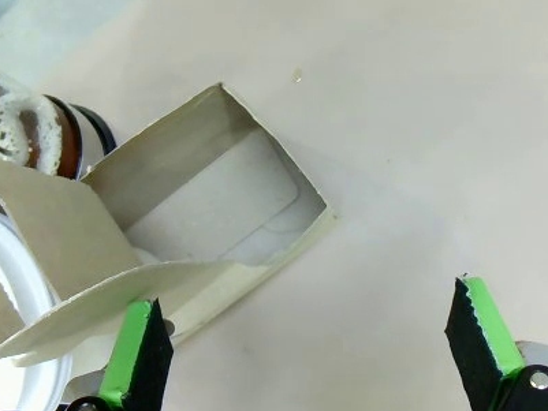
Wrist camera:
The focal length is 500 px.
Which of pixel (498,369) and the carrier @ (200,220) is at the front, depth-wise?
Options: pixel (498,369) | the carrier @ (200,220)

pixel (498,369)

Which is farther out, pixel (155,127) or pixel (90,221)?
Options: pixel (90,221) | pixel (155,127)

pixel (155,127)

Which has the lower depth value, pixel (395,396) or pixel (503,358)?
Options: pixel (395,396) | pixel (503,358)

pixel (503,358)

